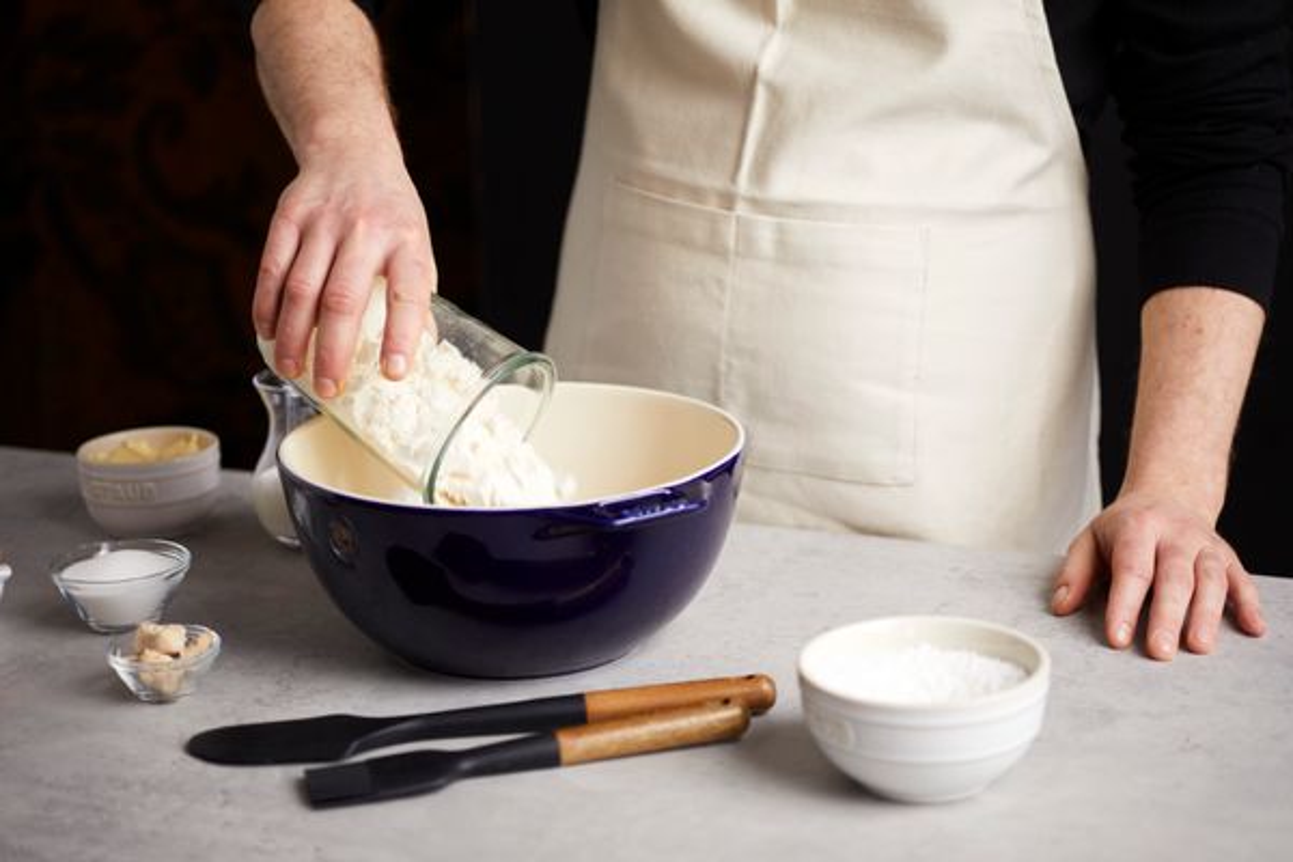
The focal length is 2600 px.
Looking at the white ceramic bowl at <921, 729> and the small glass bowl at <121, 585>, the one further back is the small glass bowl.
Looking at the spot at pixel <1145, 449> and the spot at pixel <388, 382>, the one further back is the spot at pixel <1145, 449>.
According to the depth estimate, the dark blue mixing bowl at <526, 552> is 1.35 m from the camera.
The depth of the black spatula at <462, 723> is 1.33 m.
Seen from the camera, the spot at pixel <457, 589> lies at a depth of 1.36 m.
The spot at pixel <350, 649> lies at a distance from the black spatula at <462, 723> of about 0.15 m.
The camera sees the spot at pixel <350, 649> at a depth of 1.46 m.
